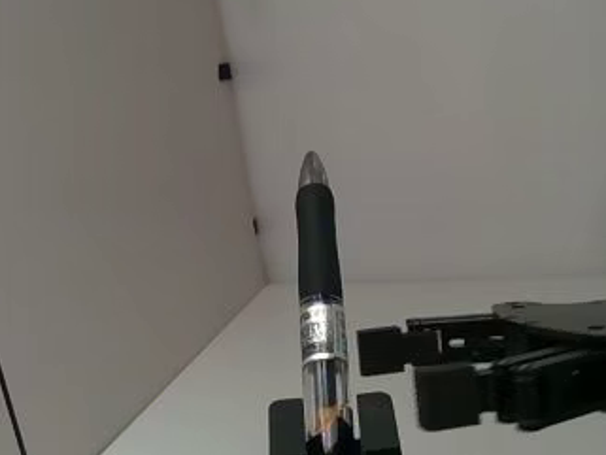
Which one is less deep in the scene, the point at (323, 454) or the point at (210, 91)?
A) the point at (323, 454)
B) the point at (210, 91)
A)
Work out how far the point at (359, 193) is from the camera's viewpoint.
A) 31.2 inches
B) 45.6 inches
A)
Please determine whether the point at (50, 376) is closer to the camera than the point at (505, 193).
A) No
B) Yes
B)
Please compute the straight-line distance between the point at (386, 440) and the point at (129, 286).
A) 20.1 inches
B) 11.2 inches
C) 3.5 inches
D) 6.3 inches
A)
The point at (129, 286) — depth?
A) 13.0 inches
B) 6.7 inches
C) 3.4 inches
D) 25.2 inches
D)
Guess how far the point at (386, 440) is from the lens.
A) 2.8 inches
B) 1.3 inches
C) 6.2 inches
C)
